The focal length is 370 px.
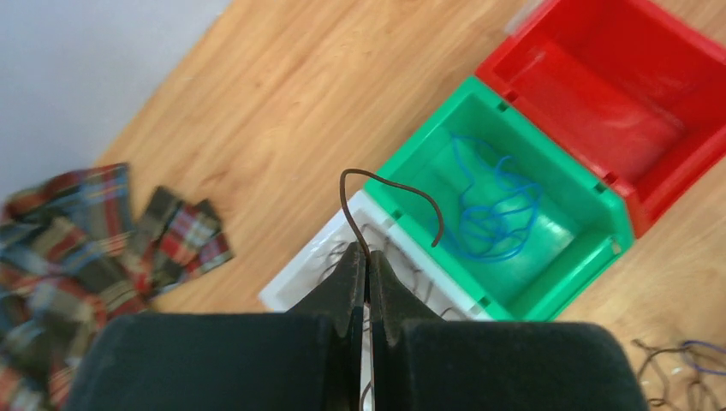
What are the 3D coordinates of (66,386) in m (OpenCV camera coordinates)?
(-0.309, 0.180, 0.372)

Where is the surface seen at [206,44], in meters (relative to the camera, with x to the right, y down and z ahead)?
(-0.186, -0.188, 0.419)

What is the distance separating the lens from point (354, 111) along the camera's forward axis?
0.378m

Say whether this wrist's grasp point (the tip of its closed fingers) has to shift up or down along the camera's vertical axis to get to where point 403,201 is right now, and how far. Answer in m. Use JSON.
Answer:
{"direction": "up", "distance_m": 0.026}

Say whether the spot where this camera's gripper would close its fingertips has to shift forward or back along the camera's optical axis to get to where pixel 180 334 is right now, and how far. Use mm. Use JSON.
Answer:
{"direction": "back", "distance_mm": 116}

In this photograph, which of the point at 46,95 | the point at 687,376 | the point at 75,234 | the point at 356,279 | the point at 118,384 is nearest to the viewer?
the point at 118,384

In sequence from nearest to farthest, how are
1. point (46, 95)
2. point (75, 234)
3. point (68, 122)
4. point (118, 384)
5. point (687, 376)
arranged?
1. point (118, 384)
2. point (687, 376)
3. point (46, 95)
4. point (68, 122)
5. point (75, 234)

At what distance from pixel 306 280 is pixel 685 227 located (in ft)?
1.063

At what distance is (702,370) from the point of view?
29.9cm

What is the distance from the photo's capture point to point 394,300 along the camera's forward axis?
9.1 cm

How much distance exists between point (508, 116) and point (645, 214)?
12.5 centimetres

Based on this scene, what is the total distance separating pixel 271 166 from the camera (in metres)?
0.390

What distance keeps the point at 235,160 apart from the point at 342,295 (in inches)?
13.51

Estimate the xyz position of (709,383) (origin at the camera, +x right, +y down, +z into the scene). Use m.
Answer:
(0.276, 0.141, 0.297)

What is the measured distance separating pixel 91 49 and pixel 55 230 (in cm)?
20.9

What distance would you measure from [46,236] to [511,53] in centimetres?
51.5

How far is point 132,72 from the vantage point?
0.393 meters

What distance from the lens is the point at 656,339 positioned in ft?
1.009

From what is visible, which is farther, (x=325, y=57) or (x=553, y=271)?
(x=325, y=57)

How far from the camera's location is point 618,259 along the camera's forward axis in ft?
1.044

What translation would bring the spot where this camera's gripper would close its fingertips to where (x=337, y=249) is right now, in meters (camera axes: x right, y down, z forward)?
(-0.026, 0.016, 0.167)

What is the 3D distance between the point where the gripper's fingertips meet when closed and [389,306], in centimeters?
6.4

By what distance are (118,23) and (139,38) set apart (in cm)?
2.5

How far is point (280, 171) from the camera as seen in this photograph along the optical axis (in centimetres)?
38.8

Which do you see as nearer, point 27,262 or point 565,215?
point 565,215

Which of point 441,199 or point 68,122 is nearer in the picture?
point 441,199

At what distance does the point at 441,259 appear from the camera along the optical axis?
27.0 centimetres
